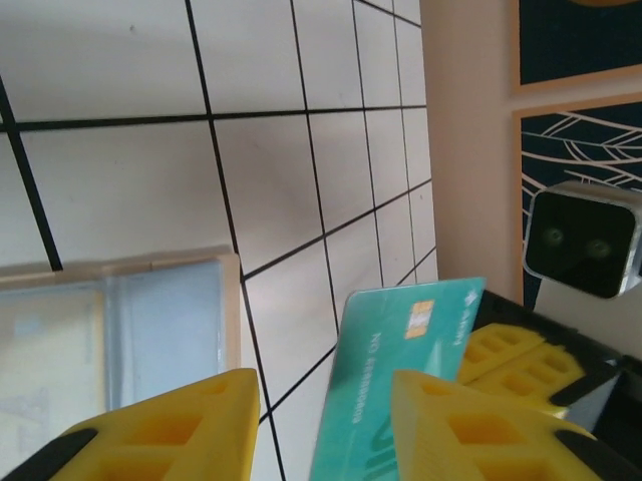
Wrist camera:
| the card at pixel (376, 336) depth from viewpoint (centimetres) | 10 |
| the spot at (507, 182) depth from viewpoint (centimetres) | 55 |
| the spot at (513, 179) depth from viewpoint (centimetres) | 55 |
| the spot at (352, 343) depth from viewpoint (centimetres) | 10 |
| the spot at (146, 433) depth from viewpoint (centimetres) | 7 |
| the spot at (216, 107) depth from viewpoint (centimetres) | 23 |
